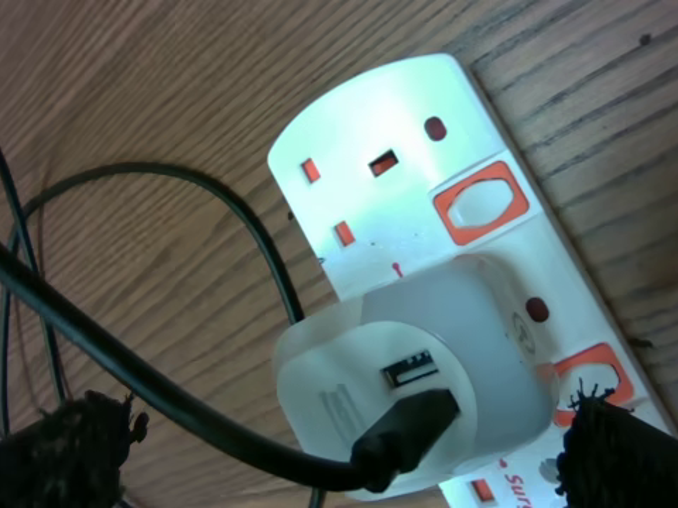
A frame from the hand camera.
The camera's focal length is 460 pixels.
quick check: the red-framed switches at [482, 210] or point [139, 474] closer to cam? Return JSON. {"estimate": "red-framed switches at [482, 210]"}
closest to cam between point [462, 416] and point [400, 138]? Return JSON. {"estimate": "point [462, 416]"}
Determine whether the white adapter at [399, 354] is positioned farther from the camera than point [305, 170]. Return JSON. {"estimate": false}
Is point [665, 202] less than 0.05 m out from the lens? Return JSON. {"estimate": false}
